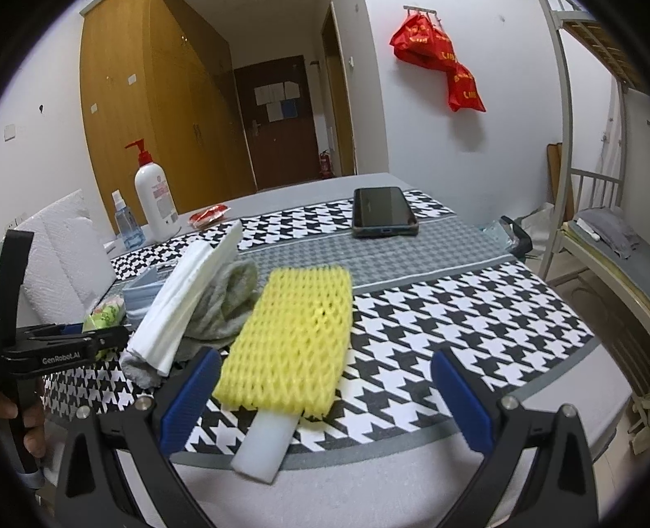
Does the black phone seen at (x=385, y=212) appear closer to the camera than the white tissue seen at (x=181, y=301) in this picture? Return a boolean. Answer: False
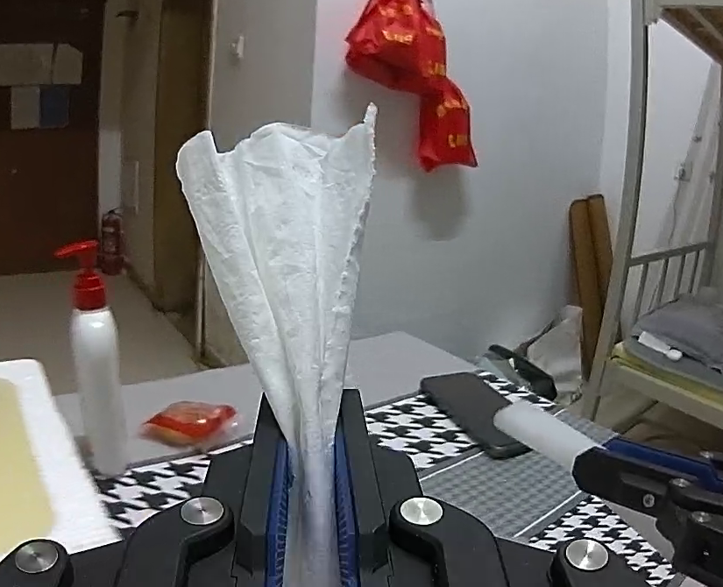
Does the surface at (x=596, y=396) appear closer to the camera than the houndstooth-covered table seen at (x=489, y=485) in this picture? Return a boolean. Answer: False
